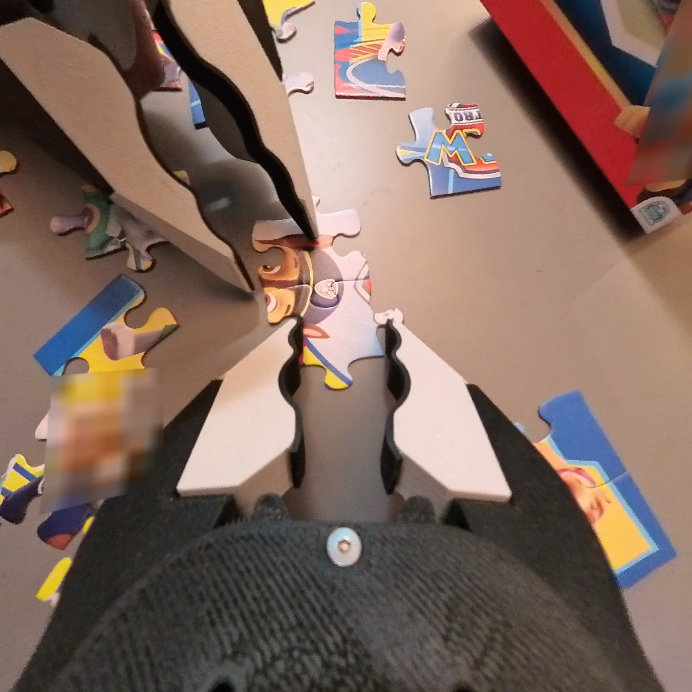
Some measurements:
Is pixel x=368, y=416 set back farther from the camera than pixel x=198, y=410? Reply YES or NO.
YES
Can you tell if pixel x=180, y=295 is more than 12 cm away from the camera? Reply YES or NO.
YES
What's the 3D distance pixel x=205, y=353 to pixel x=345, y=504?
about 10.4 cm
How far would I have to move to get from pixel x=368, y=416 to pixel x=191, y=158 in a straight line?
about 18.1 cm
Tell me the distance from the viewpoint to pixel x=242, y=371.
about 9.6 cm
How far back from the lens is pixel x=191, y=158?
about 17.1 cm
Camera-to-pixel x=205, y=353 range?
about 15.3 cm
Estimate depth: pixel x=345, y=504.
about 14.2 cm
